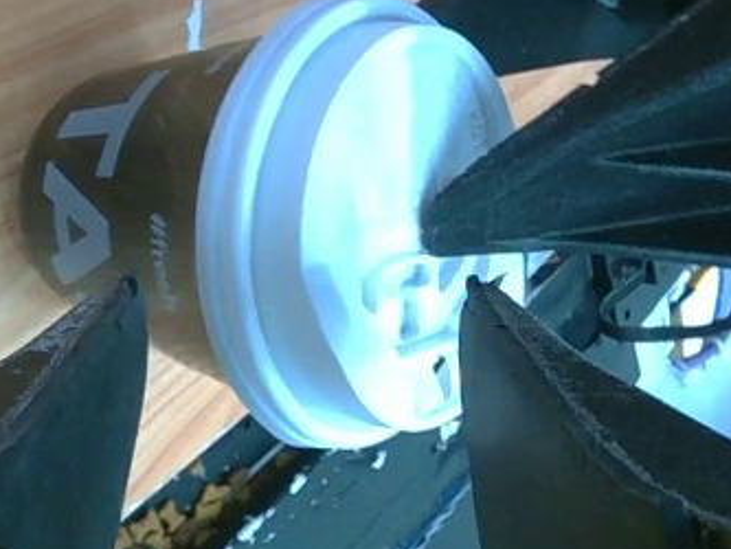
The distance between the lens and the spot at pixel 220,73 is 18 cm.
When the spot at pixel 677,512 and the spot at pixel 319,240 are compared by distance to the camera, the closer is the spot at pixel 677,512.
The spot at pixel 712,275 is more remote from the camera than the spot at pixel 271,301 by 41 cm.
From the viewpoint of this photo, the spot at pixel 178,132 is 18 cm away.
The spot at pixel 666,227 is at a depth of 20 cm.
